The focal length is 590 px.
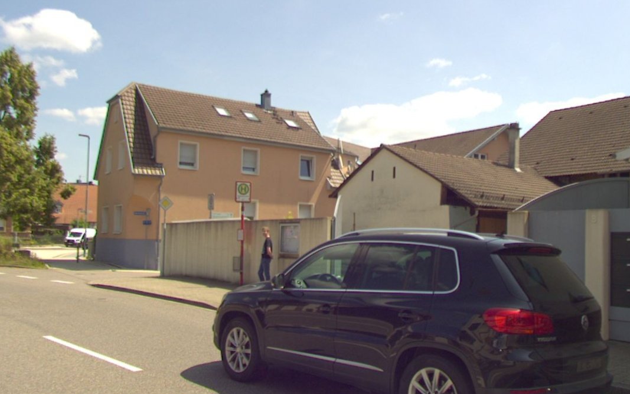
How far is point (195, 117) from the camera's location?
1272 inches

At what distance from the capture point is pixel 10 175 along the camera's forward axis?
3084cm

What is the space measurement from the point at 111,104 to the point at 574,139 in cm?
2565

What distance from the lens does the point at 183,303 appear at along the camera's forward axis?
45.5 feet

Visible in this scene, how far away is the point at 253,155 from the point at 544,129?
18146 millimetres

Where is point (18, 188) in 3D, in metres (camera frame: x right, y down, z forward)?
(-16.86, -0.45, 34.13)

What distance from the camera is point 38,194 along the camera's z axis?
3147cm

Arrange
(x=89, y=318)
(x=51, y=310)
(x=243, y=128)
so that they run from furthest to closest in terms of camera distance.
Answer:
1. (x=243, y=128)
2. (x=51, y=310)
3. (x=89, y=318)

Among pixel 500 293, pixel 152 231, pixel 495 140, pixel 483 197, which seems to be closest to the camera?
pixel 500 293

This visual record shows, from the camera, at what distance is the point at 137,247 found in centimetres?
2974

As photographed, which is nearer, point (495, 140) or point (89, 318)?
point (89, 318)

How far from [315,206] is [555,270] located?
3093 centimetres

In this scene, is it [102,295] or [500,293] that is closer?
[500,293]

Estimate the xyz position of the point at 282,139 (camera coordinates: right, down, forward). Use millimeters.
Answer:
(-1838, -3196, 34138)

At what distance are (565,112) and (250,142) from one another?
791 inches

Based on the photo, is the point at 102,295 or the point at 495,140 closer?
the point at 102,295

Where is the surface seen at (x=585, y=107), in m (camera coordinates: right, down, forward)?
(16.84, -5.42, 36.38)

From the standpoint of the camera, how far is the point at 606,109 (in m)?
34.3

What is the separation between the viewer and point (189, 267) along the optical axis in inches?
819

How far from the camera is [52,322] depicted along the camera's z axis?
34.0ft

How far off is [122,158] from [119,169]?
626 mm

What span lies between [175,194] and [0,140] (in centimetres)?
866

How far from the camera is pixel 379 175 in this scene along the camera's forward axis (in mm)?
25856
